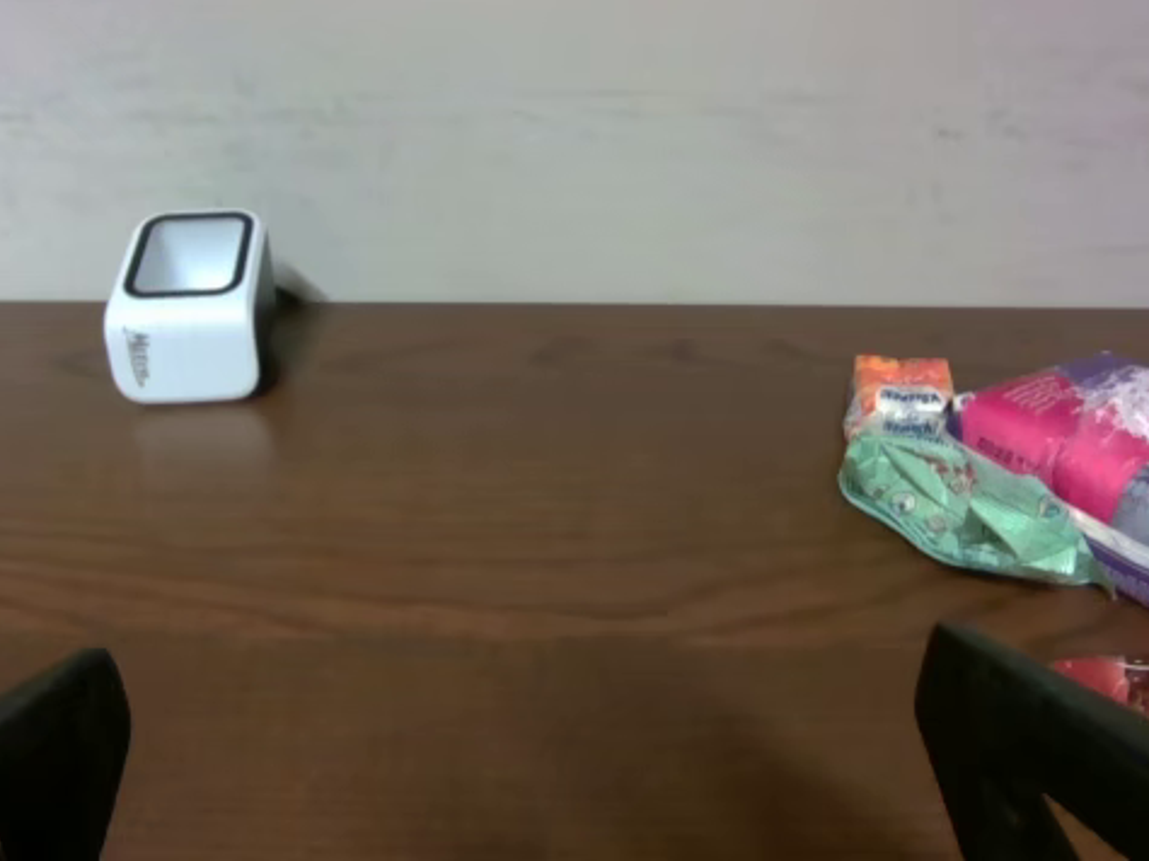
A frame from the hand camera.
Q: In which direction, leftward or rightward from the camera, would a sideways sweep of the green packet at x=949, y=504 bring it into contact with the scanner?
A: Leftward
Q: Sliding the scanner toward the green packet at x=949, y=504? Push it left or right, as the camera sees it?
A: Right
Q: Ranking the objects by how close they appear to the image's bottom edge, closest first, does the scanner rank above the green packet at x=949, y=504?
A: No
